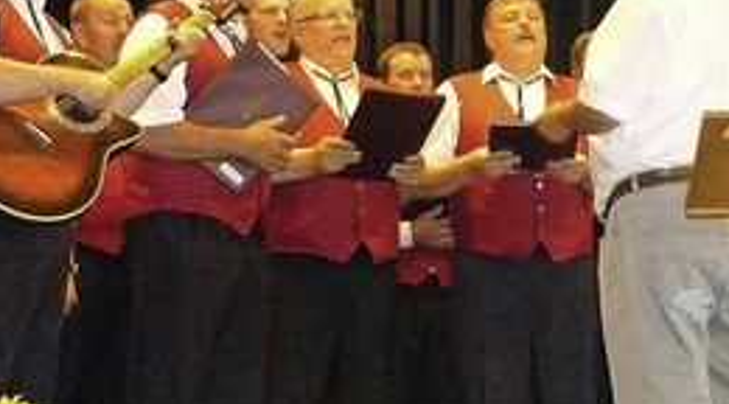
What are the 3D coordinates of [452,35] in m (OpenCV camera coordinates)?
(0.42, -0.80, 7.99)

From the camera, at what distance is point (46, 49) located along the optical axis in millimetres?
4019

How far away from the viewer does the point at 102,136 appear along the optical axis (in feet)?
13.1

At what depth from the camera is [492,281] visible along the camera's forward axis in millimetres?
4938

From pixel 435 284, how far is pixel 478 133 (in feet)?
2.12

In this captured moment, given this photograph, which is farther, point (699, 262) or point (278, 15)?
point (278, 15)

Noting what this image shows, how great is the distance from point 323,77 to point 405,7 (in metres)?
2.68

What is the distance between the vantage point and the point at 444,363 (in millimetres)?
5740

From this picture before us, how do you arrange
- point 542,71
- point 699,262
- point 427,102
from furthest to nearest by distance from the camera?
1. point 542,71
2. point 427,102
3. point 699,262

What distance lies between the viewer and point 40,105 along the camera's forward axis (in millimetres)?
3930

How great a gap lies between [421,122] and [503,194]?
1.49 feet

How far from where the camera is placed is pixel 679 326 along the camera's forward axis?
3.67 meters

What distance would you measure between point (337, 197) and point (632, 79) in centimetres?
146

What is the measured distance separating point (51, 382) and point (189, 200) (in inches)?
28.9

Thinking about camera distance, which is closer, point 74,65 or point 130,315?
point 74,65

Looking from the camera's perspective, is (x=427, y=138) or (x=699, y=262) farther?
(x=427, y=138)

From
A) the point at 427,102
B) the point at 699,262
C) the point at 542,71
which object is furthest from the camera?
the point at 542,71

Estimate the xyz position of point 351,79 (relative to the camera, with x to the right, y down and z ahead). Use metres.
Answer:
(-0.04, -0.39, 5.38)

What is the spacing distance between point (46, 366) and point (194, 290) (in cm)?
61

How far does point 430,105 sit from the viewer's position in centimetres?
461

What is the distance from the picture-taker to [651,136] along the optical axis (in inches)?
149

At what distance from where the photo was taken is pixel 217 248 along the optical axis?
455cm

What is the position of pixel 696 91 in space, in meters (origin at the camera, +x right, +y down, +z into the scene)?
(0.76, -0.25, 3.77)
